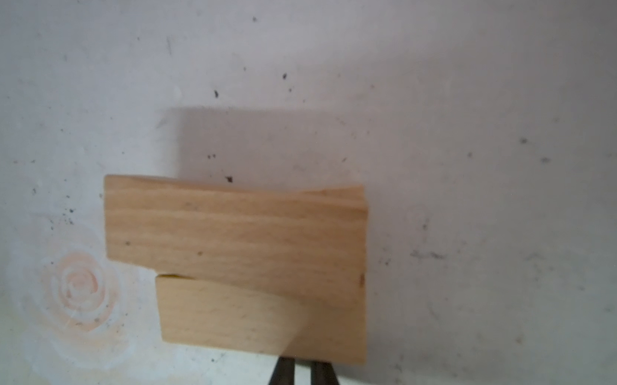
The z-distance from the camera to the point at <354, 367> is 89 millimetres.
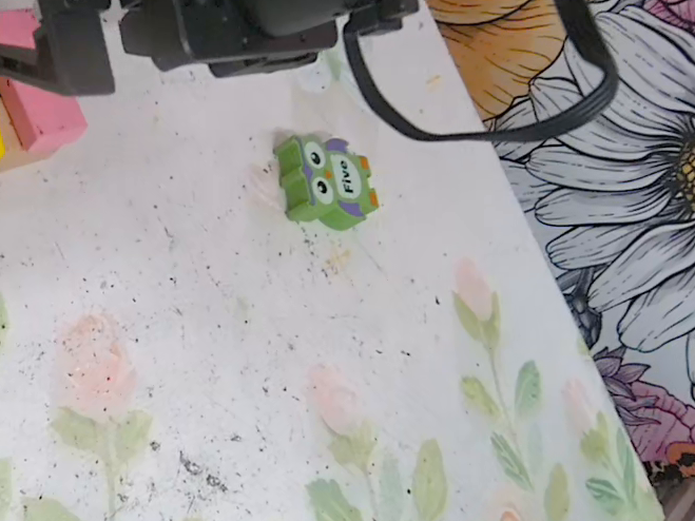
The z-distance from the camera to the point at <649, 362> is 737 millimetres.
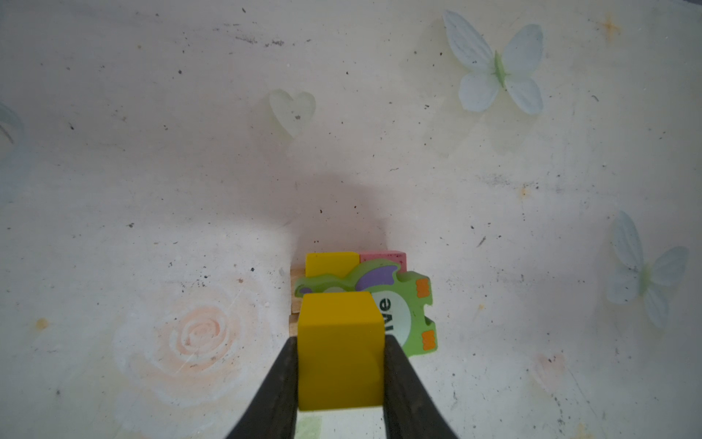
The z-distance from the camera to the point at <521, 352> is 210 millimetres.
